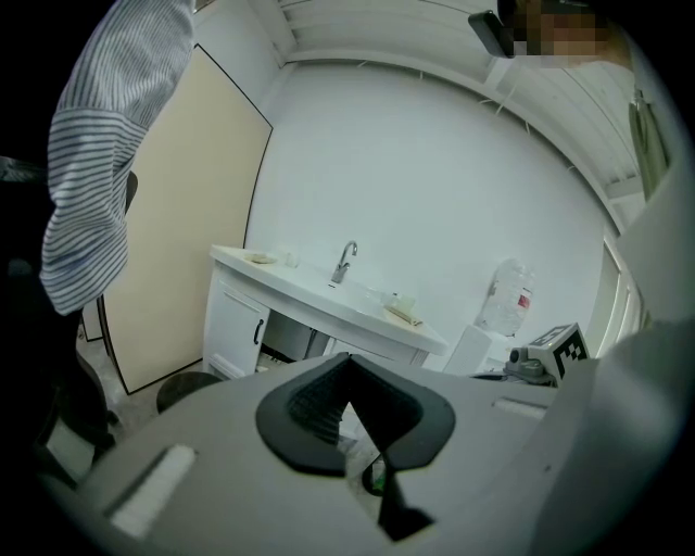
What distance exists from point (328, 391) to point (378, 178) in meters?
1.131

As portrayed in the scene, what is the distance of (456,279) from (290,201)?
121.2 centimetres

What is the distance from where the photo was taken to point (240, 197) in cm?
95.2

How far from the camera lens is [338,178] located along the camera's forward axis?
982 millimetres

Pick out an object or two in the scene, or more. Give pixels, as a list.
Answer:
- large water bottle [508, 299]

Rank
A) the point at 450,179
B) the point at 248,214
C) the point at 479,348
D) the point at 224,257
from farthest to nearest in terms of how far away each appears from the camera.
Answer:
the point at 248,214
the point at 450,179
the point at 479,348
the point at 224,257

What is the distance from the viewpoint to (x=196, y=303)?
0.753 m

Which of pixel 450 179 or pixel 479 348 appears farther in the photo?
pixel 450 179

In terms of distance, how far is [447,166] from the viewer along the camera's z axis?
880 mm

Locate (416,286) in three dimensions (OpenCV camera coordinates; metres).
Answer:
(0.429, 0.061, 0.964)

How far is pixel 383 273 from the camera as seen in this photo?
98.5cm

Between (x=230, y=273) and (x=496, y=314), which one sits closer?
(x=230, y=273)

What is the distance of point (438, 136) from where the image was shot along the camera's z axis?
2.849ft

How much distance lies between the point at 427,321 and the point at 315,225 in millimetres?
952

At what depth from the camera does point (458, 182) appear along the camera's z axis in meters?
0.879

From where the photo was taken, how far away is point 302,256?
1.044m

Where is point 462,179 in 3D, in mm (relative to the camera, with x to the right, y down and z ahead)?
(773, -650, 873)

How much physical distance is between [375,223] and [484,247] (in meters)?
0.751
